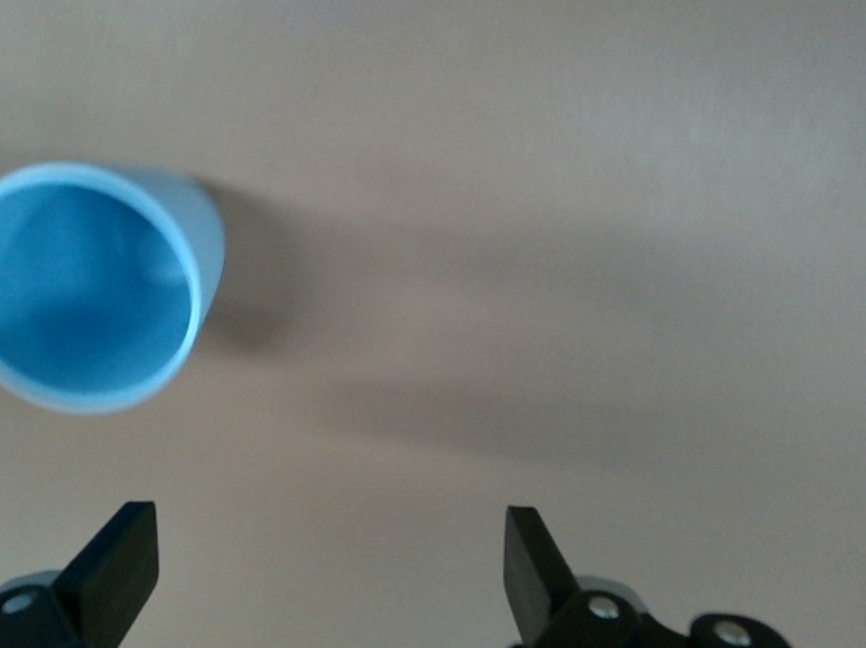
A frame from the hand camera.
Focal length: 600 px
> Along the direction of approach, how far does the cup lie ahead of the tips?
4.1 inches along the approach axis.
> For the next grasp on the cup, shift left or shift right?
That's left.
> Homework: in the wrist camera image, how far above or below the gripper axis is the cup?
Go 2.3 inches up.
